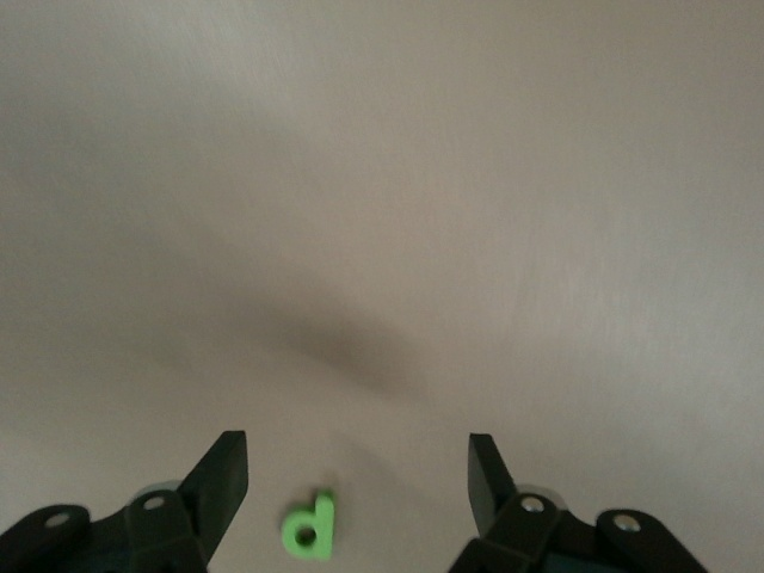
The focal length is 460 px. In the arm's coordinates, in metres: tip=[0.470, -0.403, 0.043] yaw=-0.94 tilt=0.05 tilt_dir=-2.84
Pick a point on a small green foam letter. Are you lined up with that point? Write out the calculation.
Small green foam letter: at (308, 525)
Going straight down, the gripper lands at: (365, 412)
Gap right in the image: about -0.028 m
Gap up in the image: about -0.056 m
Image right, in the arm's axes = (cos(yaw), sin(yaw)) = (cos(-0.94), sin(-0.94)) = (0.590, -0.808)
Image up, in the arm's axes = (-sin(yaw), cos(yaw)) = (0.808, 0.590)
Move = gap right * image right + gap up * image up = -0.028 * (0.590, -0.808) + (-0.056) * (0.808, 0.590) = (-0.062, -0.010) m
Goal = tip + move = (0.470, -0.403) + (-0.062, -0.010) = (0.408, -0.413) m
Distance to move = sqrt((-0.062)^2 + (-0.010)^2) = 0.063 m
Lined up (within 0.02 m)? 0.063 >= 0.02, so no
